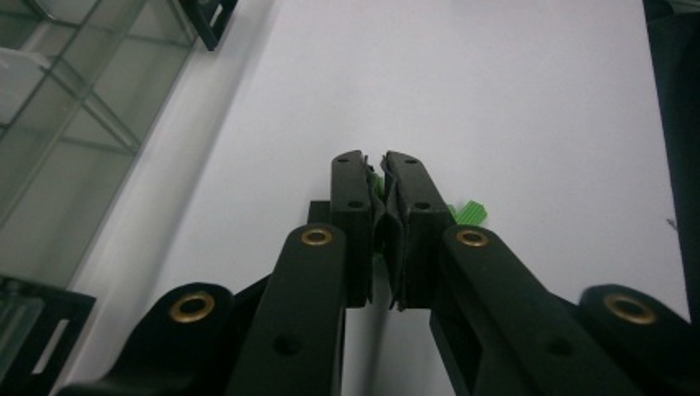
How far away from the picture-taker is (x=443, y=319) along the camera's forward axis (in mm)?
80

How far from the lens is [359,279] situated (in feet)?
0.27

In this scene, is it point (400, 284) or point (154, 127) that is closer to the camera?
point (400, 284)

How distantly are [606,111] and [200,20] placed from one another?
0.488 feet

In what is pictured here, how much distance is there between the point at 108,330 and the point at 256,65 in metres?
0.10

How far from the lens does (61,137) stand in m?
0.09

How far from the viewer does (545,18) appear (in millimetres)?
149

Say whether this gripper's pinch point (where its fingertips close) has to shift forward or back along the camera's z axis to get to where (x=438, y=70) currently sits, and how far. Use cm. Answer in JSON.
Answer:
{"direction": "forward", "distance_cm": 2.6}

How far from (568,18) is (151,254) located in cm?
18.3

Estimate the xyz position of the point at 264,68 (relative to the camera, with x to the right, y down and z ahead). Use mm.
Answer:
(-32, -49, 136)

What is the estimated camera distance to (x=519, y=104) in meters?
0.13

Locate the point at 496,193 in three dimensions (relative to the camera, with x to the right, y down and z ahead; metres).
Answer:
(0.048, -0.001, 0.117)

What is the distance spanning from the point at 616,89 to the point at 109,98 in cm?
17.3

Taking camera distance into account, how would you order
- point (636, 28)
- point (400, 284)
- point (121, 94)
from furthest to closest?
point (636, 28) → point (121, 94) → point (400, 284)

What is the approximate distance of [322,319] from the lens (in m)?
0.05

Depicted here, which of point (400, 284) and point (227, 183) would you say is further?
point (227, 183)

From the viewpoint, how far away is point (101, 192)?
10.5 centimetres

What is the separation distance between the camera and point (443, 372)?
0.313ft

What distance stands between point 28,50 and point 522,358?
187 mm

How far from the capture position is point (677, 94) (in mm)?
135

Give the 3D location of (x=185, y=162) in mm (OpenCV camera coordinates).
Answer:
(-55, -12, 120)

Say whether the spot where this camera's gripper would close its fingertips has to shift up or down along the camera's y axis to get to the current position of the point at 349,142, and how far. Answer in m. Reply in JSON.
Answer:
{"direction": "up", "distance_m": 0.021}

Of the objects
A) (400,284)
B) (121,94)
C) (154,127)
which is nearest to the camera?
(400,284)

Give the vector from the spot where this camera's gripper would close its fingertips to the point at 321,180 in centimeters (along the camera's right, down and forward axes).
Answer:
(-1.9, -0.8, 0.6)

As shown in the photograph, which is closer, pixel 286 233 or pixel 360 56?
pixel 286 233

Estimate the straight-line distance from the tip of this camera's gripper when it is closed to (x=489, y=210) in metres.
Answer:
0.04

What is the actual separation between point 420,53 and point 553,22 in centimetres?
6.1
